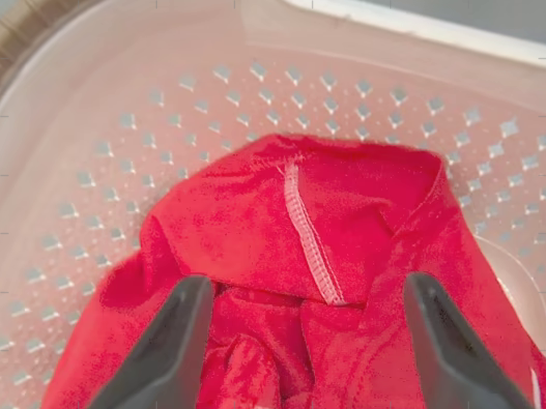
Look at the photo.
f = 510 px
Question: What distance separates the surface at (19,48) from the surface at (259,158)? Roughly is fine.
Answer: The distance is about 10 centimetres.

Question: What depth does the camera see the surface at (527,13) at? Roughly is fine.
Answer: 29 centimetres, roughly.

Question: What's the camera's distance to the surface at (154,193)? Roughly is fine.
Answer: Somewhere near 24 centimetres.

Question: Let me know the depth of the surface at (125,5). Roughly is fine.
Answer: About 17 centimetres.

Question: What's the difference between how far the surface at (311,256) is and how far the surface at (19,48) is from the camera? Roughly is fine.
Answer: Just about 4 centimetres.

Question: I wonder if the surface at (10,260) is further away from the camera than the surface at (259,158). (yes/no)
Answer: no

